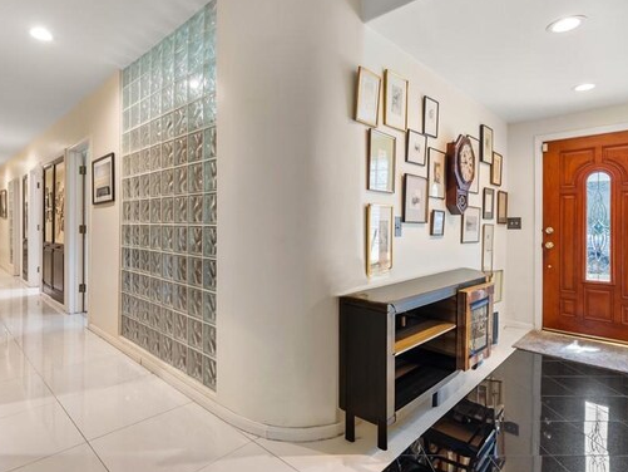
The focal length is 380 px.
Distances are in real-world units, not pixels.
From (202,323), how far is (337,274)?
992 mm

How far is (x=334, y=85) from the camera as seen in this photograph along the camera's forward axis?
6.66 ft

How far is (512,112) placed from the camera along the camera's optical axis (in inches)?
156

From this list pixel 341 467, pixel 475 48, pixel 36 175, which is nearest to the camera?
pixel 341 467

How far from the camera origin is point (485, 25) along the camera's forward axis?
2.29 m

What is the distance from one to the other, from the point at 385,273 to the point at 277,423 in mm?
1071

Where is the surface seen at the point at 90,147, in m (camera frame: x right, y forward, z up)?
(-2.37, 3.91, 0.94)

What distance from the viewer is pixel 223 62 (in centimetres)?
222

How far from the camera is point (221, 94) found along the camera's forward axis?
2240 millimetres

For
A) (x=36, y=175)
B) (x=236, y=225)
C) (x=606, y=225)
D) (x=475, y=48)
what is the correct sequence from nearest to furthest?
(x=236, y=225) < (x=475, y=48) < (x=606, y=225) < (x=36, y=175)

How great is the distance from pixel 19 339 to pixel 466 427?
3954 millimetres

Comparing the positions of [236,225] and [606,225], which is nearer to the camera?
[236,225]

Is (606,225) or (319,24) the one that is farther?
(606,225)

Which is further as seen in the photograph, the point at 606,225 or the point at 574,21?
the point at 606,225

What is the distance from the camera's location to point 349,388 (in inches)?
79.3

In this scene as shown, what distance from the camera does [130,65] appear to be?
129 inches

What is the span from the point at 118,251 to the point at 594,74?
4280 millimetres

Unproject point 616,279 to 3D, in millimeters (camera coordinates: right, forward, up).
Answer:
(2950, 3760, -422)

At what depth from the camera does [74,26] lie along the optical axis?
2.66 metres

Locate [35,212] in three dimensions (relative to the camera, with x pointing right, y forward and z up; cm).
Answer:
(-454, 600, 38)

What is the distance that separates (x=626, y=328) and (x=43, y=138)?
7.68 m

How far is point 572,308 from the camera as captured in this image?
4.01 metres

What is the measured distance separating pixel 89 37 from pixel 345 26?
205cm
